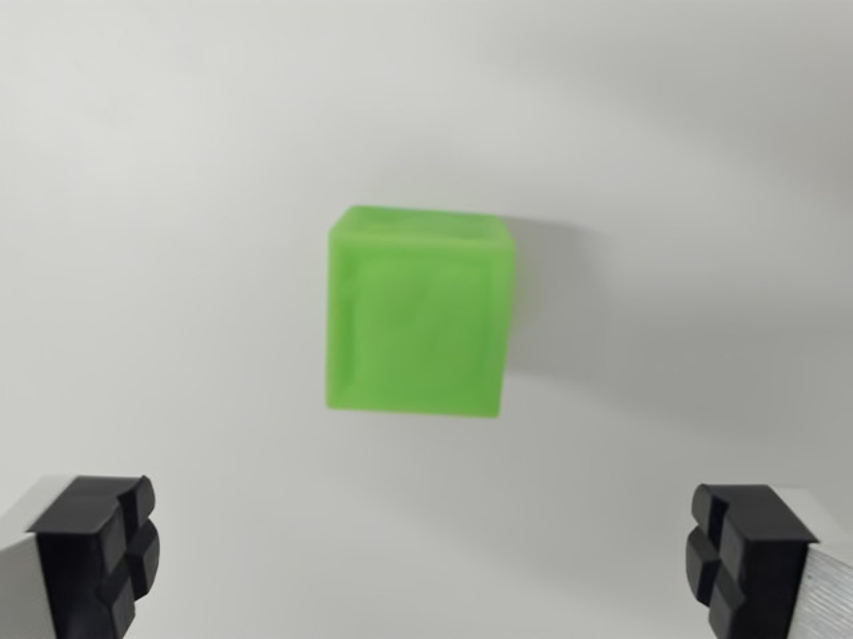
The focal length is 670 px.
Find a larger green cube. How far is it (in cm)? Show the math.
Location: (419, 278)
Endpoints: (328, 305), (509, 316)
Span in the image = √((509 − 328)² + (316 − 305)²) = 181 px
Physical span ≈ 5.2 cm
Distance from the camera = focal length × physical span / span in the image = 670 × 5.2 / 181 = 19.2 cm
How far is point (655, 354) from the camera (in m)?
0.251
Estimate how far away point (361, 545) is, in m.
0.275
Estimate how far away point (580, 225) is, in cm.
23.8
